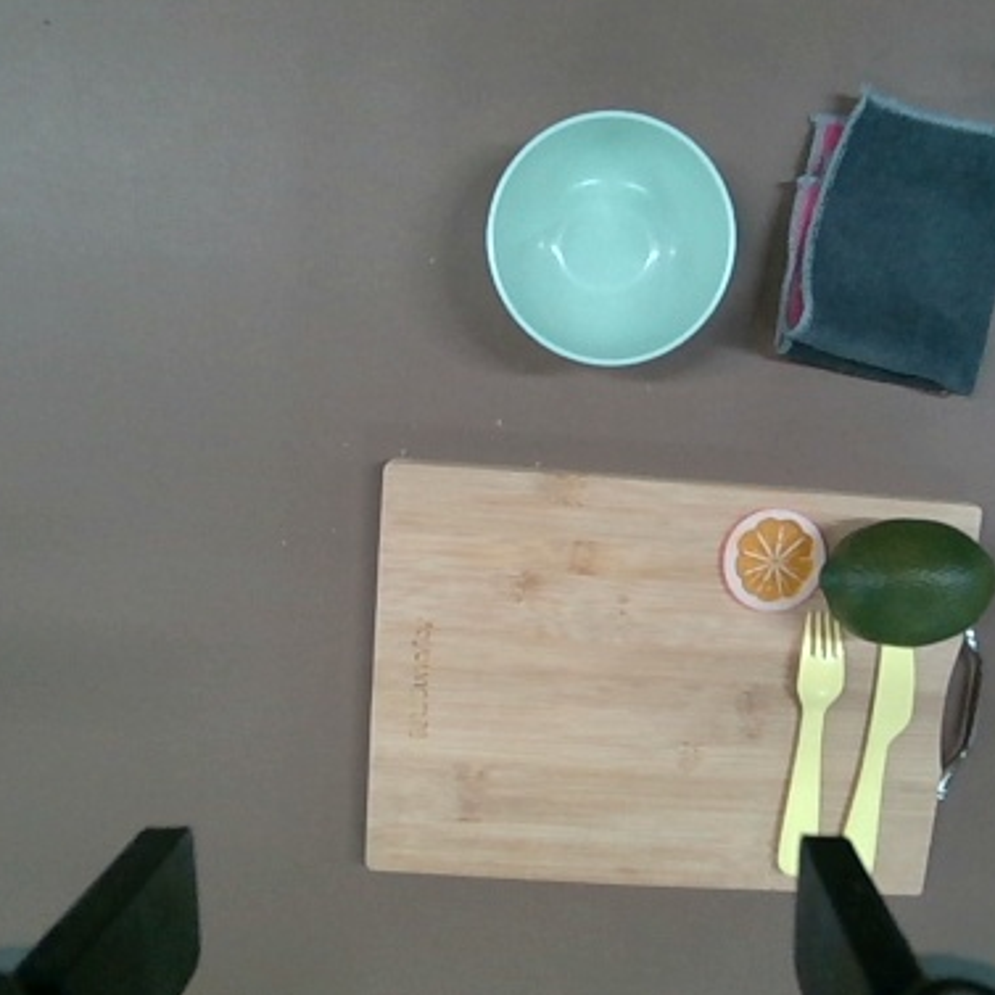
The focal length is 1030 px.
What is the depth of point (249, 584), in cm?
56.8
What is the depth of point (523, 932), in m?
0.608
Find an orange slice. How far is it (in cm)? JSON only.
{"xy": [774, 550], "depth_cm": 56.0}
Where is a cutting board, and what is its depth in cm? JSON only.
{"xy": [581, 721], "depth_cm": 57.7}
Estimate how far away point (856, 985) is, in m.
0.117
